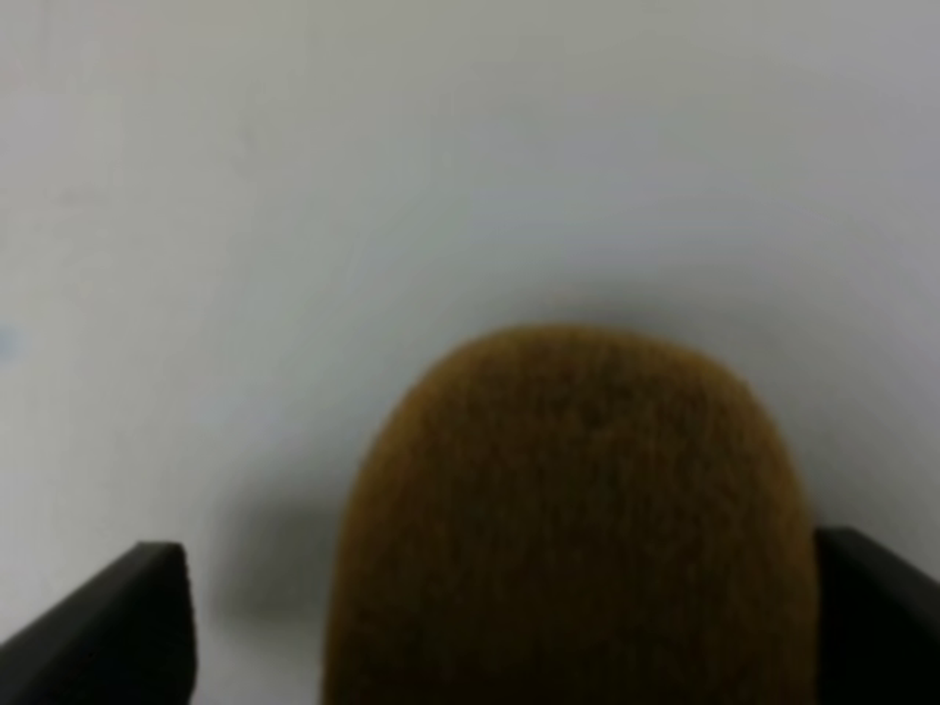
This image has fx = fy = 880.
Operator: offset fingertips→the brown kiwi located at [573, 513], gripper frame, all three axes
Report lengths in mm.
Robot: Right 6mm; up 26mm; back 22mm.
